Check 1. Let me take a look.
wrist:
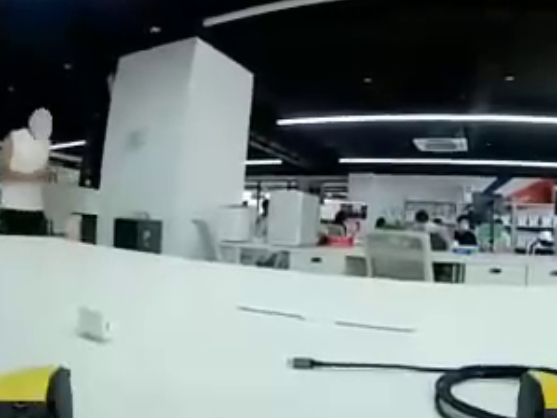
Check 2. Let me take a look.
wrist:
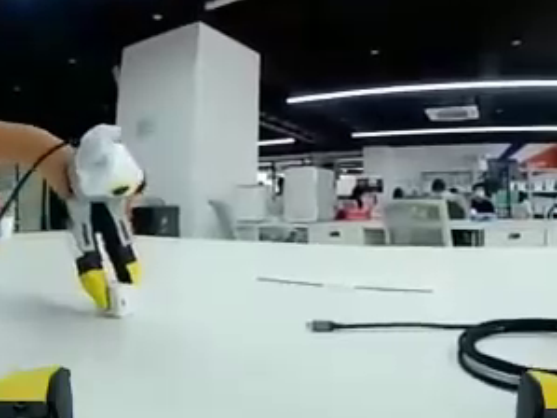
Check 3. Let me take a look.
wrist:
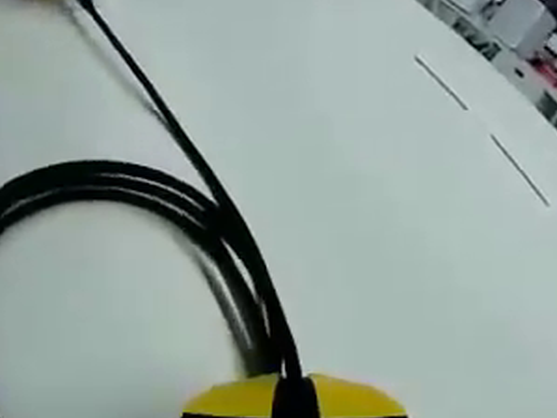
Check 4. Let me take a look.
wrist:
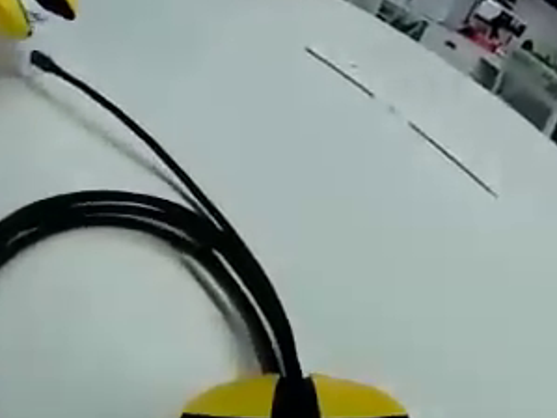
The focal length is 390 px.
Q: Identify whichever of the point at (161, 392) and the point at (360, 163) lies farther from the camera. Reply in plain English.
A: The point at (360, 163) is the more distant one.
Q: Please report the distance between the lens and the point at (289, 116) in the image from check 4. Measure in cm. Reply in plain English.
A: Looks like 31cm.
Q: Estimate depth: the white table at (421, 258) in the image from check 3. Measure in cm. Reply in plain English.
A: The camera is 23cm from the white table at (421, 258) in the image from check 3.
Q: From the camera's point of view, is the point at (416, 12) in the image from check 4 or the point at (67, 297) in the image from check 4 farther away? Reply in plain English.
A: The point at (416, 12) in the image from check 4 sits farther back.
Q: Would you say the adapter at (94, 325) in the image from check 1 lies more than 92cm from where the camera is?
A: No
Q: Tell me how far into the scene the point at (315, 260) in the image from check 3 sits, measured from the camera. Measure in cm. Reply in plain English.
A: About 19cm from the camera.
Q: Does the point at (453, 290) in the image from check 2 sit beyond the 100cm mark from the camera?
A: No
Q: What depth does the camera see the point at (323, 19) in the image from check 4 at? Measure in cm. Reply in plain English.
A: Maybe 71cm.
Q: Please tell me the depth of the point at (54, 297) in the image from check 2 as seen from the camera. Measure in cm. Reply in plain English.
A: Estimated at 49cm.
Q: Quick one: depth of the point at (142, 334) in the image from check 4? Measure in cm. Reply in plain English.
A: About 14cm from the camera.
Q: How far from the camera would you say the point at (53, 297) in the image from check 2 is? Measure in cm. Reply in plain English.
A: Approximately 49cm.
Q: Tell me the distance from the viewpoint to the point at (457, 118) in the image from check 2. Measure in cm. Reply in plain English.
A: Maybe 519cm.
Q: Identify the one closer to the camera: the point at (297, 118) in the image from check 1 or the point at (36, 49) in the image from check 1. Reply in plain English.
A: The nearer one is the point at (36, 49) in the image from check 1.
